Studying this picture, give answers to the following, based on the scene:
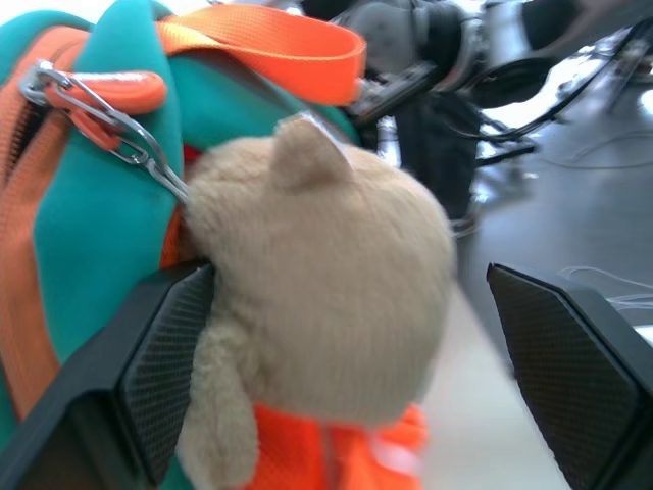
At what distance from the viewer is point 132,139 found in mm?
89

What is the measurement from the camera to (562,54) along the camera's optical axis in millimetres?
275

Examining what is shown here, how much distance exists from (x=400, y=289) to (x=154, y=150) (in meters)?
0.064

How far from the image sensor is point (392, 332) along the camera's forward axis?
92 millimetres

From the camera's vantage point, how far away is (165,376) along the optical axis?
0.069 meters

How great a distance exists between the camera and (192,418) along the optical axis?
8.3cm

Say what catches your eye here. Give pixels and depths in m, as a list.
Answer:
- tan plush animal toy (320,306): 0.092 m

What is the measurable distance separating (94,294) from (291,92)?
88 millimetres

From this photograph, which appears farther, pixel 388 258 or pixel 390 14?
pixel 390 14

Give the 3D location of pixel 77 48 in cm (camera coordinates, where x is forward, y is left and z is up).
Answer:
(10.8, 6.8, 5.4)

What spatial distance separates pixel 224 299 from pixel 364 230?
36 mm

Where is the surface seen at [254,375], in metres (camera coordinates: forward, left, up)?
(0.092, 0.017, -0.029)

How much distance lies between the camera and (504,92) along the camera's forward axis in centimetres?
29.7

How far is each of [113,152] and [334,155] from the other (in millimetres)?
49

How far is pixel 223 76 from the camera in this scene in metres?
0.116

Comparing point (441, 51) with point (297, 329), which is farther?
point (441, 51)

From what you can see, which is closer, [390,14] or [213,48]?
[213,48]

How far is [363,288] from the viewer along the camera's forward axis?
93 millimetres
